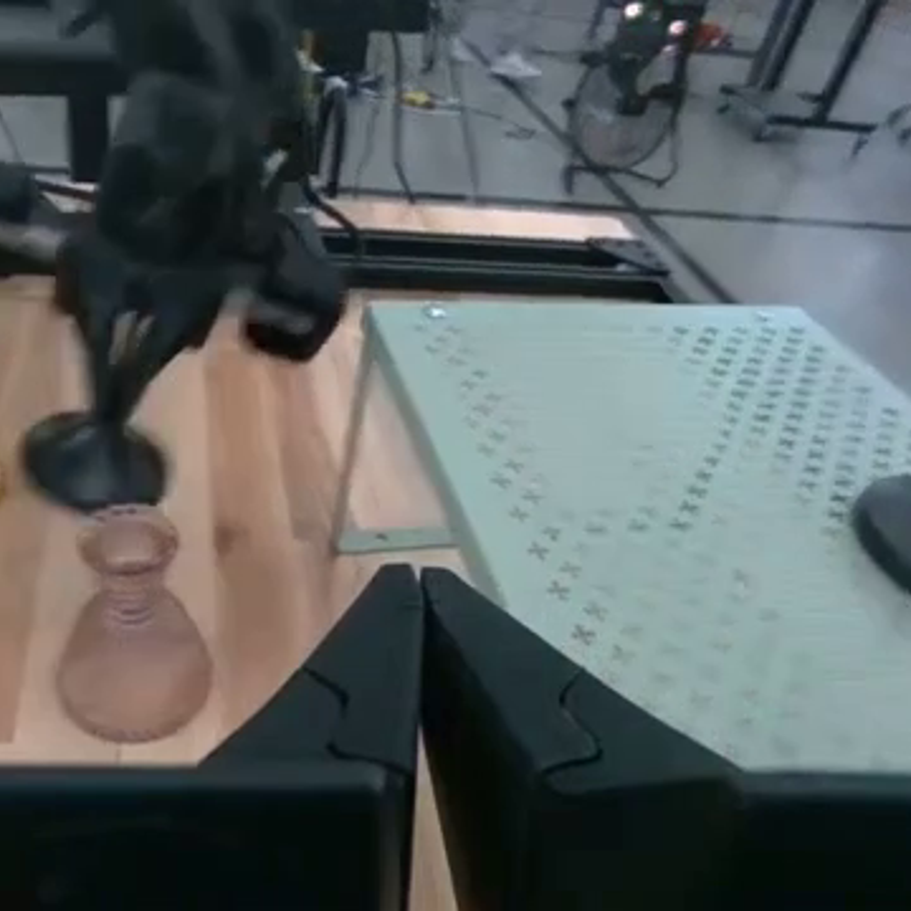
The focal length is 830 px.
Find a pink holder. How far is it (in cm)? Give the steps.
Location: (135, 633)
Edges: (74, 623), (196, 623)
Apparent size = 196 - 74 = 122 px
True size ~ 5.1 cm
Depth = focal length * true size / apparent size = 830 * 5.1 / 122 = 34.7 cm
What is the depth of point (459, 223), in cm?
81.3
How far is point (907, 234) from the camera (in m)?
3.319
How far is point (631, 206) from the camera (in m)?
3.167
